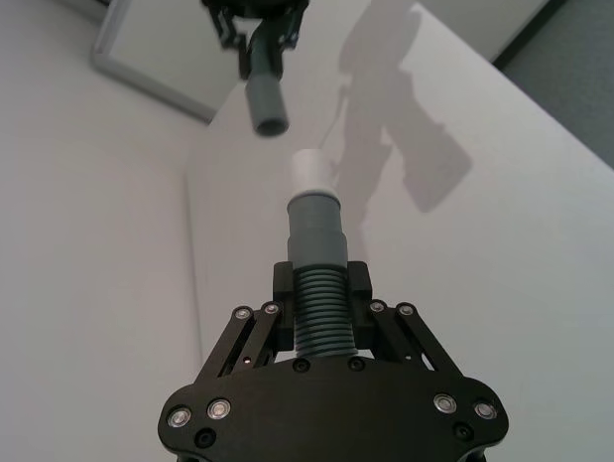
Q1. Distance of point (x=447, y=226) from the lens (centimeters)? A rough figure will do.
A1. about 32 cm

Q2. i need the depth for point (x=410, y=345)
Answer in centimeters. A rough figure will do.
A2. about 13 cm

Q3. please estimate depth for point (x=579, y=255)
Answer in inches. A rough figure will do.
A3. about 10 in

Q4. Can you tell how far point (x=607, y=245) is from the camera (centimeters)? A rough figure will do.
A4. about 24 cm

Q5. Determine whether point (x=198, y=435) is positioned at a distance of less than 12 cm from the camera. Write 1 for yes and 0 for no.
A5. 1

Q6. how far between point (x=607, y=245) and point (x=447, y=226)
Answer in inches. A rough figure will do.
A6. about 4 in

